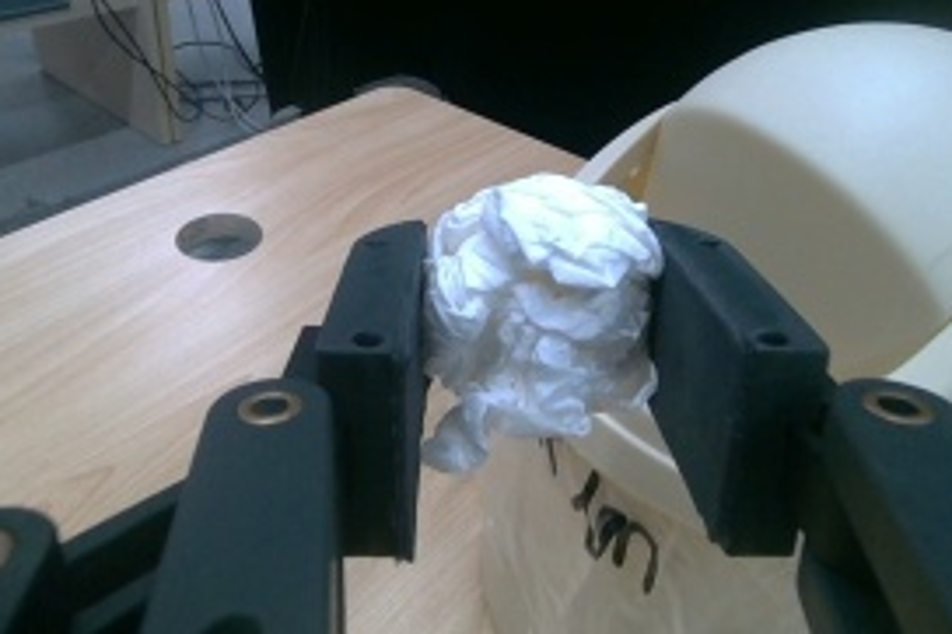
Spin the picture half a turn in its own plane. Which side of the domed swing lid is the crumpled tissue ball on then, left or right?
right

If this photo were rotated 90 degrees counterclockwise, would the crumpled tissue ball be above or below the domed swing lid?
below

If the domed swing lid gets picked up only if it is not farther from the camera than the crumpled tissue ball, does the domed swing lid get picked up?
no

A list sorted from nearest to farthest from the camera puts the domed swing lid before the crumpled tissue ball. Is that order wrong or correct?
wrong

